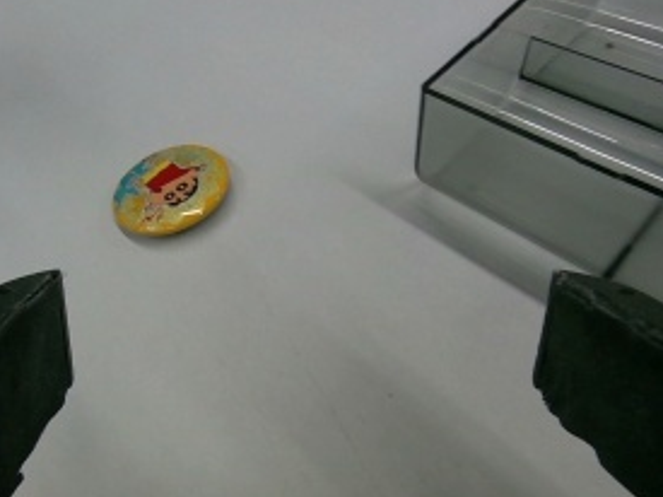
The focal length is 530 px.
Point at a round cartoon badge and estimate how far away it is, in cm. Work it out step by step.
Position in the image: (172, 189)
Opposite edges: (113, 210), (227, 172)
Apparent span = √((227 − 113)² + (210 − 172)²) = 120 px
Actual span ≈ 4.3 cm
Depth = focal length × actual span / apparent span = 530 × 4.3 / 120 = 19.0 cm
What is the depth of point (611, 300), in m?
0.078
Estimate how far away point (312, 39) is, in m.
0.233
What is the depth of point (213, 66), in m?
0.234
